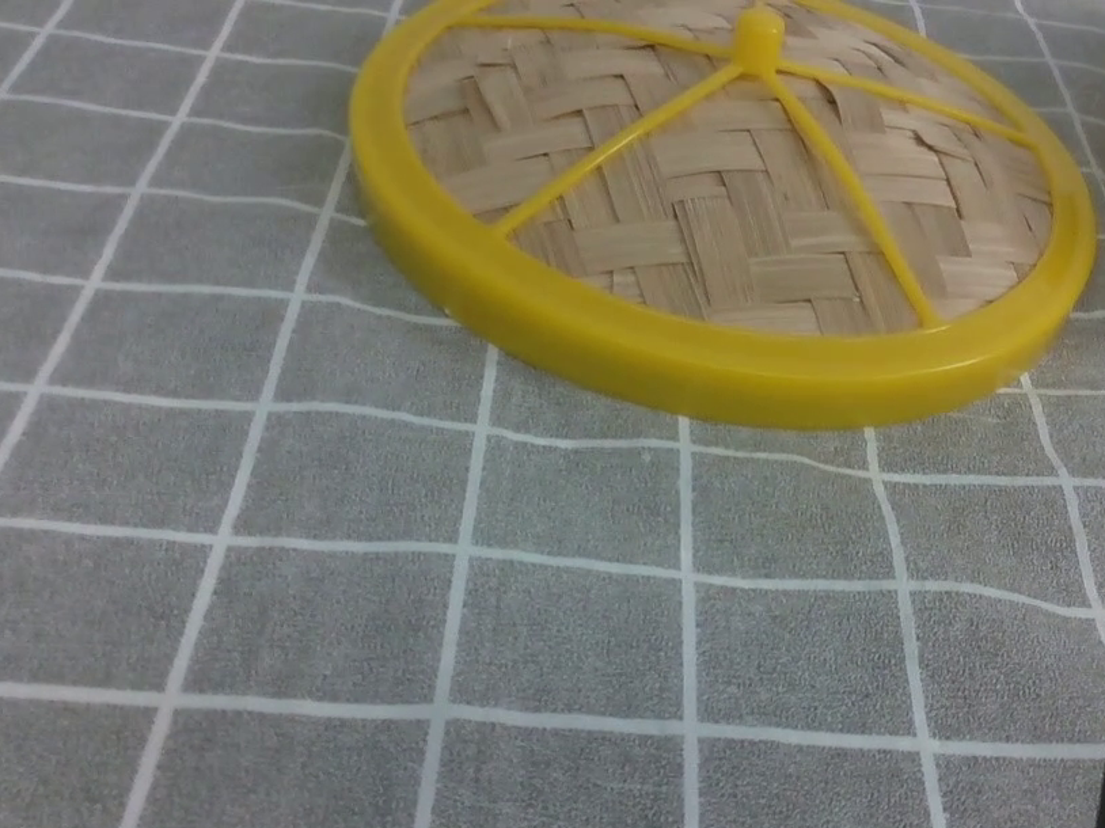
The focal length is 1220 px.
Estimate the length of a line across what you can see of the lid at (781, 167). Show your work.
Real size ≈ 18.8 cm
Endpoints: (418, 153), (1046, 178)
Size in pixels = sqrt((1046 - 418)^2 + (178 - 153)^2) = 628 px
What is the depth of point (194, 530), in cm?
25.0
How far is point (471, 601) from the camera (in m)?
0.250
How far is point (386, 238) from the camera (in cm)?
31.8
